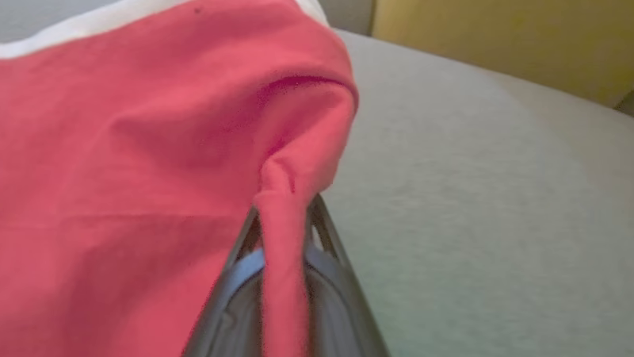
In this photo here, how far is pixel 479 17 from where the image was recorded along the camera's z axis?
415mm

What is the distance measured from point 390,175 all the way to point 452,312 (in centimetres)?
7.7

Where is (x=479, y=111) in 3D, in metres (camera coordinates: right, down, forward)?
(0.120, -0.050, 0.300)

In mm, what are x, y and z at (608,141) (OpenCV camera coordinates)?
(234, -30, 330)

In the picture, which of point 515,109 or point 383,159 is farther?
point 515,109

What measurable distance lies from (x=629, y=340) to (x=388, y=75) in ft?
0.689

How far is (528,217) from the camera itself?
231 millimetres

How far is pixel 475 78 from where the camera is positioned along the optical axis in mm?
343

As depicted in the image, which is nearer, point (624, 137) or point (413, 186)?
point (413, 186)

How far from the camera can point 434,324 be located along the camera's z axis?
17.3 cm

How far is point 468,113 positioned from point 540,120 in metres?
0.071

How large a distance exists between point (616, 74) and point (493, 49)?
0.473 feet

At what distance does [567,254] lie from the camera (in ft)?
0.727

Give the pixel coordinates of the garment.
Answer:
(93, 171)

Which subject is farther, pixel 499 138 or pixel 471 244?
pixel 499 138

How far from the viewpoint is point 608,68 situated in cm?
44.8

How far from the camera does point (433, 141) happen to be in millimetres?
254

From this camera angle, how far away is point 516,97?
13.18 inches
